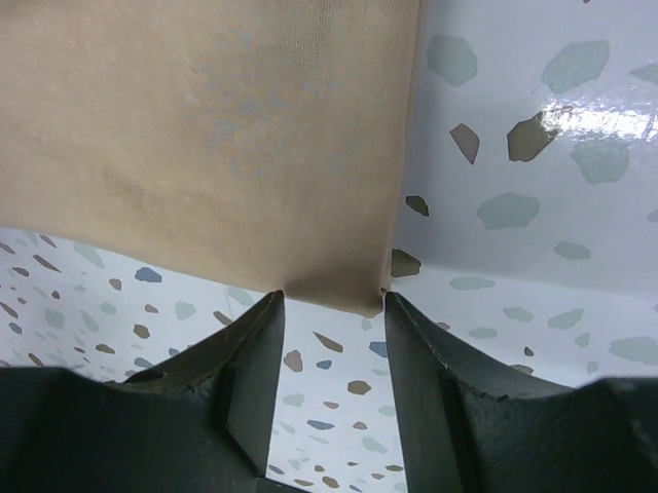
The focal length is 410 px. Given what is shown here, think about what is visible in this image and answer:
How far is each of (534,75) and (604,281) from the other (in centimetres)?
8.0

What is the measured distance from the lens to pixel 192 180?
5.81 inches

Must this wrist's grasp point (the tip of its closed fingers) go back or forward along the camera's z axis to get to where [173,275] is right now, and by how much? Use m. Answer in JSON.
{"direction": "forward", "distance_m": 0.066}

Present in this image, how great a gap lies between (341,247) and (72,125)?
111 mm

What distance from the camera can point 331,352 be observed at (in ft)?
0.708

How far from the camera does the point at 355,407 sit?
0.799 feet

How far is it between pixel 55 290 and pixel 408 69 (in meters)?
0.266

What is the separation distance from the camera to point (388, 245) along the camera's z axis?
0.473 ft

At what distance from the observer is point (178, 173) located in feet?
0.483

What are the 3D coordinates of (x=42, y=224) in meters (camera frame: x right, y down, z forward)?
(-0.130, -0.013, 0.177)

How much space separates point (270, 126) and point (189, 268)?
0.238 ft

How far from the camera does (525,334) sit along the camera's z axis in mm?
169

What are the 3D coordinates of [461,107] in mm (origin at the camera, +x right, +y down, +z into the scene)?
(37, -44, 122)

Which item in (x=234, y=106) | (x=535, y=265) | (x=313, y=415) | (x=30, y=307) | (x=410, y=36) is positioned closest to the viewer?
(x=410, y=36)

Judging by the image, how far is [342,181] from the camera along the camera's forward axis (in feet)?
0.436

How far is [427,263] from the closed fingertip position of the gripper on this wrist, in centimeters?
4.1

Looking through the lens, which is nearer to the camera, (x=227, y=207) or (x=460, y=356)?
(x=460, y=356)

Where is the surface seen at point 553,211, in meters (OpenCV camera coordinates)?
(0.072, -0.014, 0.133)

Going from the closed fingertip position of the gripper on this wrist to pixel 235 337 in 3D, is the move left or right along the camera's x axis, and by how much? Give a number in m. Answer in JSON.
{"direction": "left", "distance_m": 0.023}

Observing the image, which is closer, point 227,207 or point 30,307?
point 227,207

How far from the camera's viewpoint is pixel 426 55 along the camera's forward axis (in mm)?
116

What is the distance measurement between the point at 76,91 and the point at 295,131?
3.22 inches

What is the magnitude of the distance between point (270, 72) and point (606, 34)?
8.9 centimetres

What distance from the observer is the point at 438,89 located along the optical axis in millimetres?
120

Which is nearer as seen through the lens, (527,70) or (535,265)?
(527,70)

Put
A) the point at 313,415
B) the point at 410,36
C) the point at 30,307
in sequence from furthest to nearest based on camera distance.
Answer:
the point at 30,307 > the point at 313,415 > the point at 410,36

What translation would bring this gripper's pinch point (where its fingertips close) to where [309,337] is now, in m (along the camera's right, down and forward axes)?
(-0.013, 0.027, 0.064)
